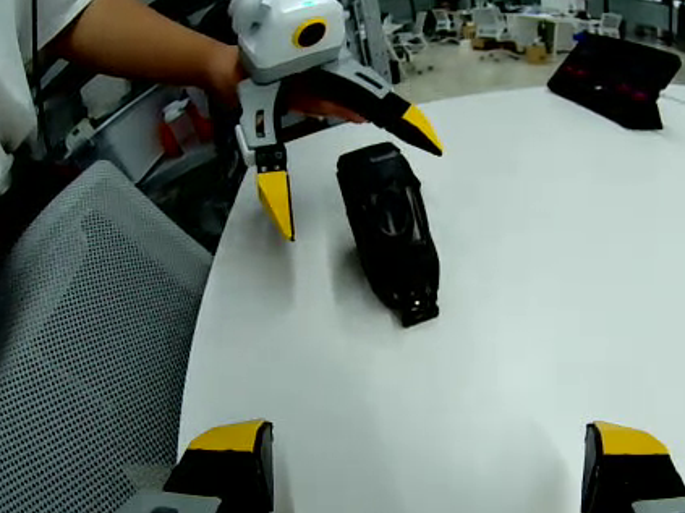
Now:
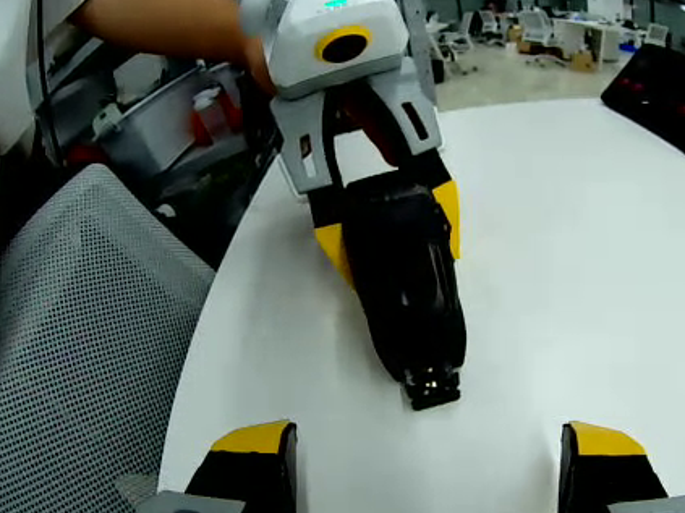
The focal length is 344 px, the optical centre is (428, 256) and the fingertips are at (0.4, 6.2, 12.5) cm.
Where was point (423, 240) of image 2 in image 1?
[401, 186]
